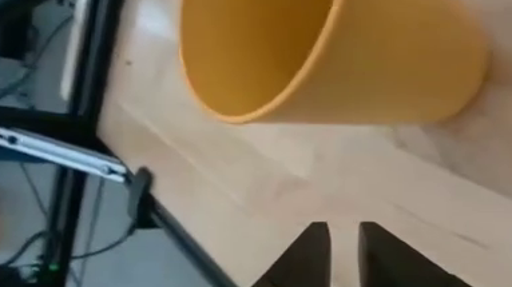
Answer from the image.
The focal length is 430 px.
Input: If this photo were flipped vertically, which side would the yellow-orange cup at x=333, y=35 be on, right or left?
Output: right
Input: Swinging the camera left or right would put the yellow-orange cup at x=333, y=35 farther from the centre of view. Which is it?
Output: left
